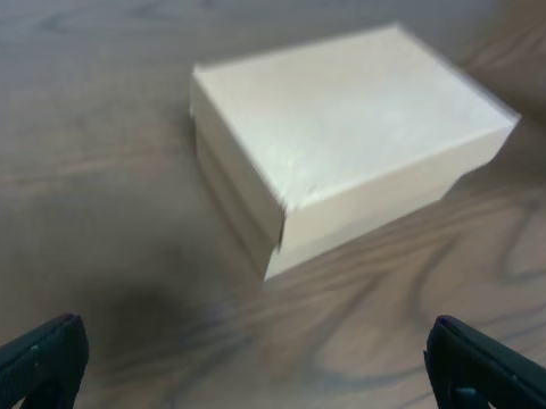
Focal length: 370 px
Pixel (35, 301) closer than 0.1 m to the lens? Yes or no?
no
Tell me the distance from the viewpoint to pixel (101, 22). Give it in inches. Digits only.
17.6
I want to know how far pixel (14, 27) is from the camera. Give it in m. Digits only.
0.419
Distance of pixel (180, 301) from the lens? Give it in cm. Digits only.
26.7
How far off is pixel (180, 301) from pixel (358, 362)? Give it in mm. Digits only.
134
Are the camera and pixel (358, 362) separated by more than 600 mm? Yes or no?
no
